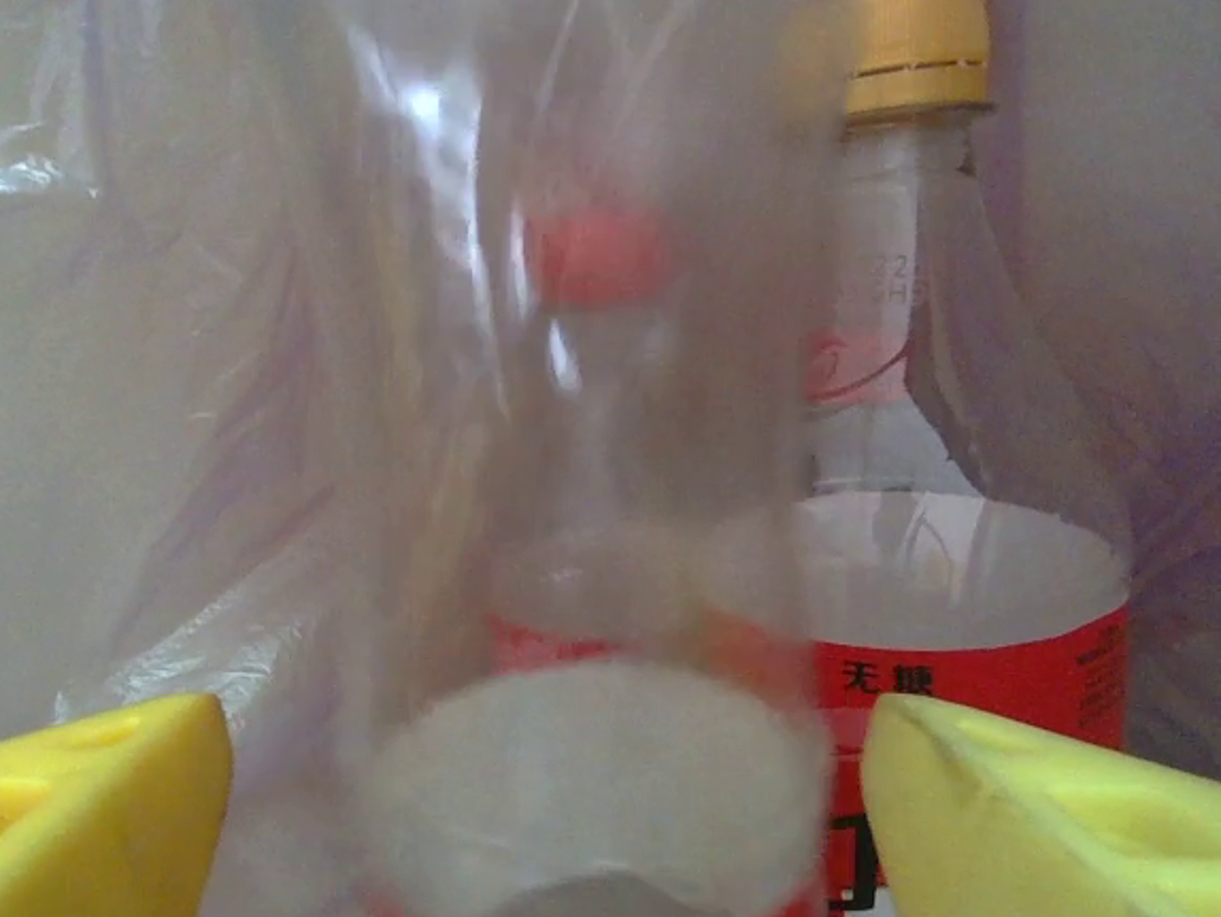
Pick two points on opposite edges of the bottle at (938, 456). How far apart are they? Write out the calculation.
Physical size ≈ 4.1 cm
Endpoints: (812, 466), (1092, 446)
Size in the image = √((1092 - 812)² + (466 - 446)²) = 281 px
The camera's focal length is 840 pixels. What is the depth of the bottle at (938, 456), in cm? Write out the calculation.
Distance from the camera = focal length × physical size / size in the image = 840 × 4.1 / 281 = 12.3 cm
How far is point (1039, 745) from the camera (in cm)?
7.7
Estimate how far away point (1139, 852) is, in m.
0.069
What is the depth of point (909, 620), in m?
0.121
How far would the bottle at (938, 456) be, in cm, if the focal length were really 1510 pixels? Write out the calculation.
Distance from the camera = focal length × physical size / size in the image = 1510 × 4.1 / 281 = 22.0 cm
